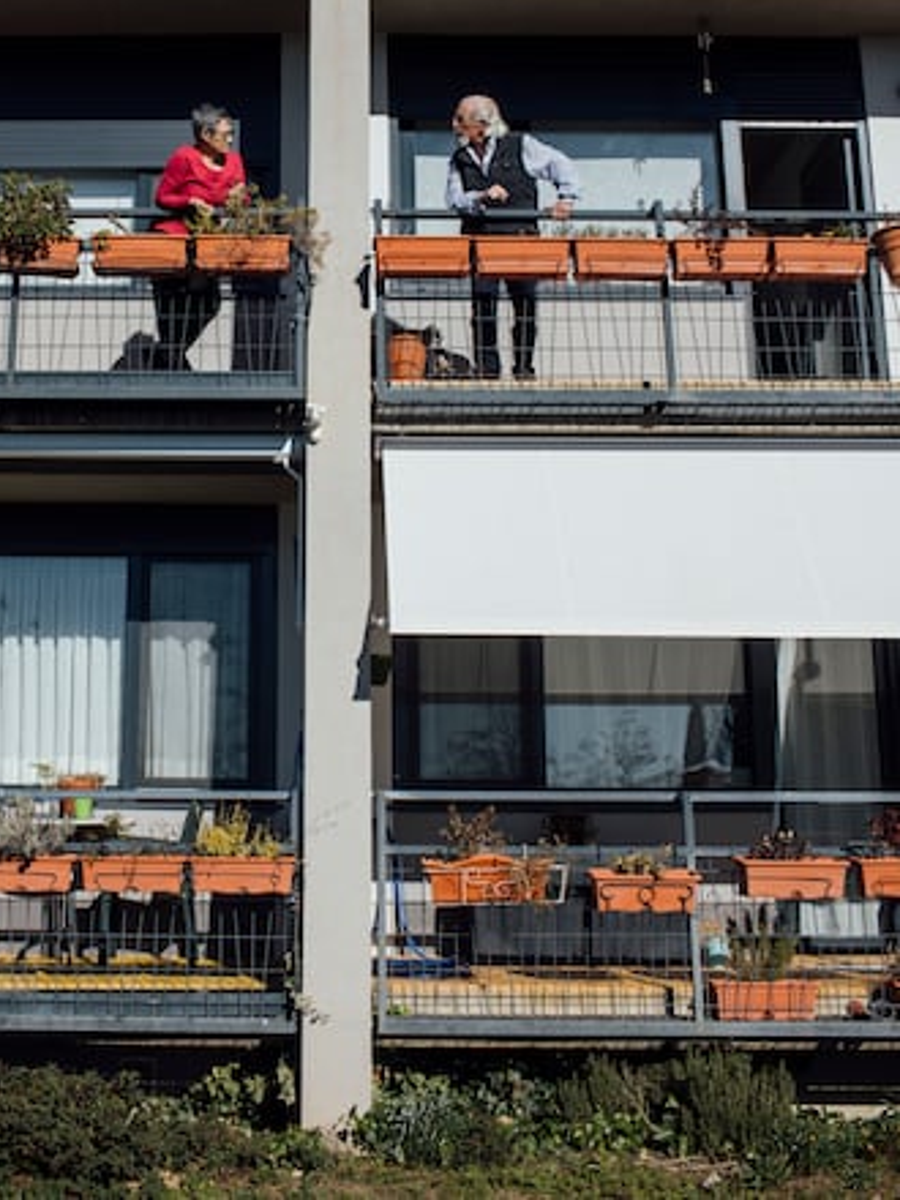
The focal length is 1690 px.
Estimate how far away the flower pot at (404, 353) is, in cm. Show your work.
Edges: (407, 331), (407, 382)
Actual size ~ 35.8 cm
Size in pixels = 382 - 331 = 51 px
Depth = focal length * actual size / size in pixels = 1690 * 35.8 / 51 = 1186.3 cm
